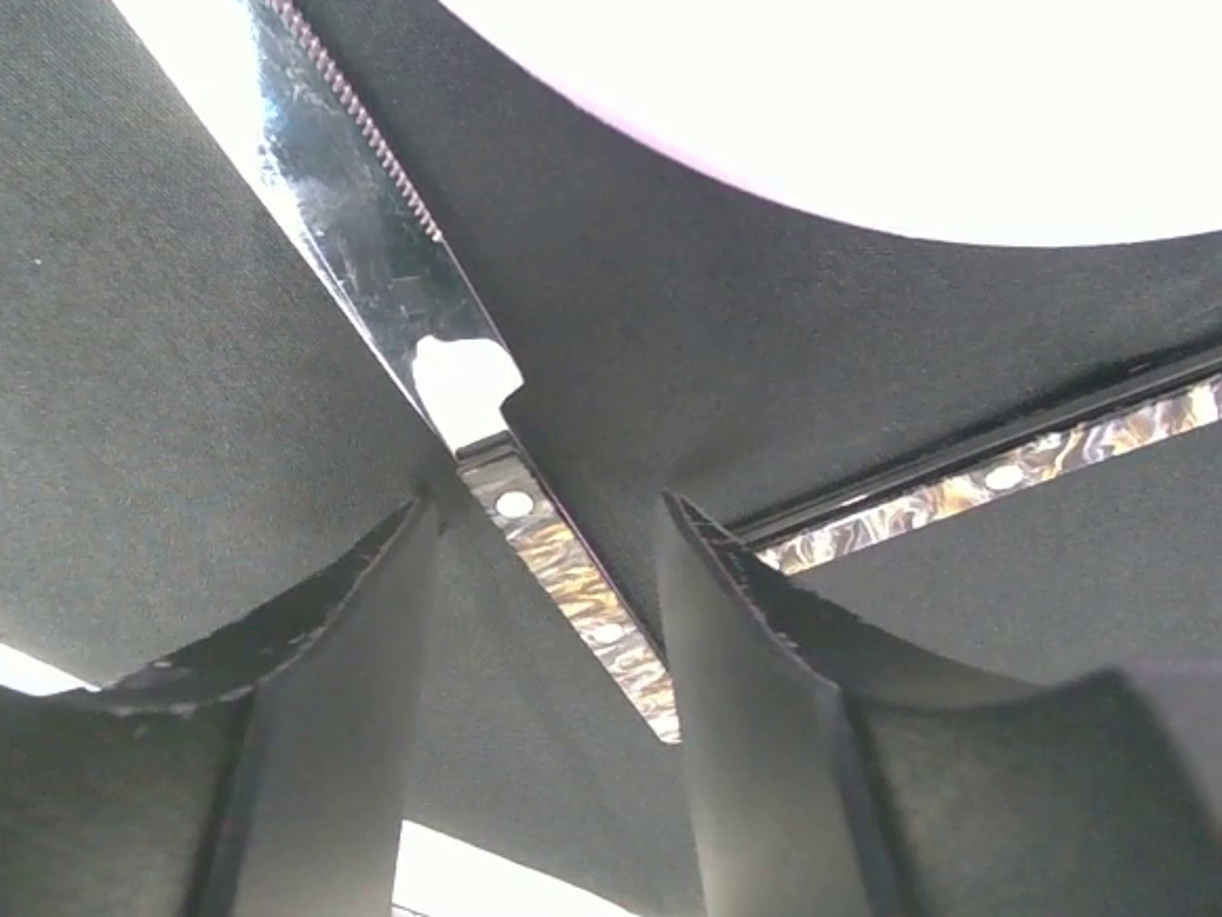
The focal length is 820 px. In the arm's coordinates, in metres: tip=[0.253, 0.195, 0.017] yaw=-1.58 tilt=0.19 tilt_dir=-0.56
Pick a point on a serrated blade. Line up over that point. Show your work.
Serrated blade: at (380, 264)
Where the gripper would land: (543, 519)
Offset right in the image ~ -0.022 m
Offset up in the image ~ 0.055 m
Image right, in the arm's axes = (cos(yaw), sin(yaw)) = (cos(-1.58), sin(-1.58)) = (-0.009, -1.000)
Image up, in the arm's axes = (-sin(yaw), cos(yaw)) = (1.000, -0.009)
Move = offset right * image right + offset up * image up = -0.022 * (-0.009, -1.000) + 0.055 * (1.000, -0.009) = (0.055, 0.022) m
Goal = tip + move = (0.253, 0.195) + (0.055, 0.022) = (0.308, 0.217) m
Length of the move = sqrt(0.055**2 + 0.022**2) = 0.059 m
Lined up already (within 0.02 m)? 0.059 >= 0.02, so no
